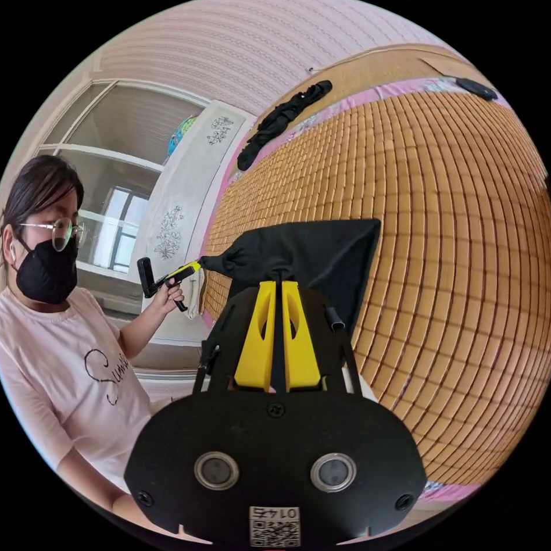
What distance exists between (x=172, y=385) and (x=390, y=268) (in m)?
1.828

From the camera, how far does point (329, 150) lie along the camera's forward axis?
0.365 metres

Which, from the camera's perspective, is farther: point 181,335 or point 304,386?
point 181,335

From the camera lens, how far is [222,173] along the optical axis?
121.0cm

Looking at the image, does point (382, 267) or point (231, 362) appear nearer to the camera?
point (231, 362)

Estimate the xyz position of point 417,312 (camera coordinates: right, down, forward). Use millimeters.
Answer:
(189, 48, 165)

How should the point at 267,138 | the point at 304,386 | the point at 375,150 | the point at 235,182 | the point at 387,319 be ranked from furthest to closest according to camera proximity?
the point at 235,182 > the point at 267,138 > the point at 375,150 > the point at 387,319 > the point at 304,386

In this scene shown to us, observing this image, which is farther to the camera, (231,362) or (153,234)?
(153,234)

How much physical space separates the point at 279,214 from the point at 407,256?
14.66 inches

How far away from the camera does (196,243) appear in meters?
1.198

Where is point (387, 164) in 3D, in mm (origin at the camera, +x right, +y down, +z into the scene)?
(220, -221, 234)

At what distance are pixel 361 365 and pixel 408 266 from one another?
0.161m

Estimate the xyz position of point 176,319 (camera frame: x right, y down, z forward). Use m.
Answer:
(-0.909, 0.397, 1.315)

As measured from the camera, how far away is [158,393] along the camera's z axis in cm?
98.0

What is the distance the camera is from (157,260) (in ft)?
3.457

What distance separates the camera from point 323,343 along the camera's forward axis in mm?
70

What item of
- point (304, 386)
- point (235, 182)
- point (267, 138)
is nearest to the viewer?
point (304, 386)

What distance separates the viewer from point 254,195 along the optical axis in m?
0.660

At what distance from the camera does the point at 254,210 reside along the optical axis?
608 millimetres

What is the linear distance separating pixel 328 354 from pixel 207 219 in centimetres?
137.6

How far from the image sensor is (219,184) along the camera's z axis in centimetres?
121.7

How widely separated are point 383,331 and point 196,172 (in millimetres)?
1514

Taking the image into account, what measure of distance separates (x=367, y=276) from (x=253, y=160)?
94.1 centimetres
